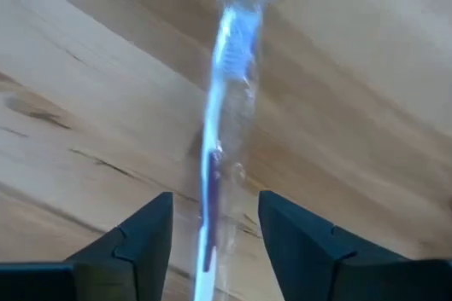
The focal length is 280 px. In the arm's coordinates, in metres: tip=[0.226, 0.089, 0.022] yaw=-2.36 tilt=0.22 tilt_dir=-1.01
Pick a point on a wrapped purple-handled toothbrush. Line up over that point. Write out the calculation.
Wrapped purple-handled toothbrush: pixel (216, 153)
Spot straight below the gripper: (211, 179)
Offset right in the picture ≈ 0.003 m
Offset up in the picture ≈ 0.013 m
Picture right, in the arm's axes = (cos(yaw), sin(yaw)) = (cos(-2.36), sin(-2.36)) = (-0.710, -0.704)
Picture up, in the arm's axes = (-sin(yaw), cos(yaw)) = (0.704, -0.710)
Move = offset right × picture right + offset up × picture up = 0.003 × (-0.710, -0.704) + 0.013 × (0.704, -0.710) = (0.007, -0.011) m
Goal = tip + move = (0.226, 0.089) + (0.007, -0.011) = (0.233, 0.078) m
Distance to move = √(0.007² + (-0.011)²) = 0.013 m
Lined up already (within 0.02 m)? 0.013 < 0.02, so yes
